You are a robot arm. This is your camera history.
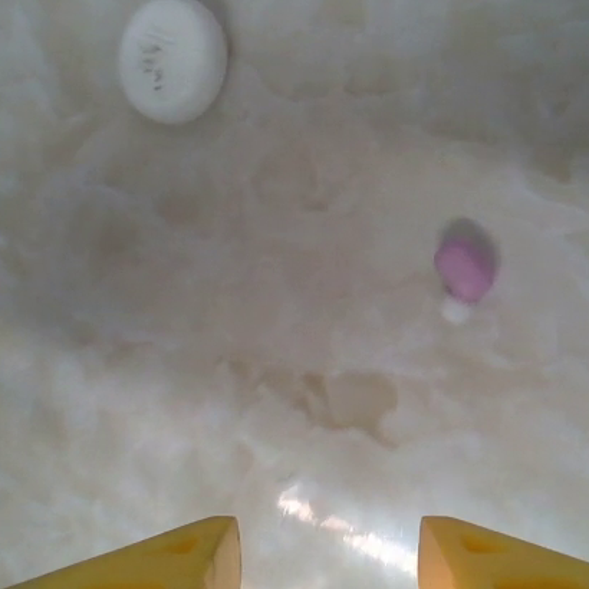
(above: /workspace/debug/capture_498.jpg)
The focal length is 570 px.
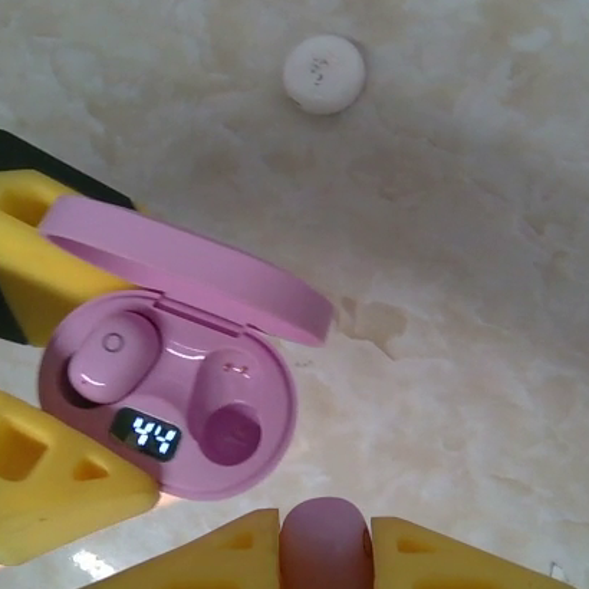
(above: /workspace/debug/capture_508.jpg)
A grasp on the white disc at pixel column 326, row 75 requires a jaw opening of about 50 mm.
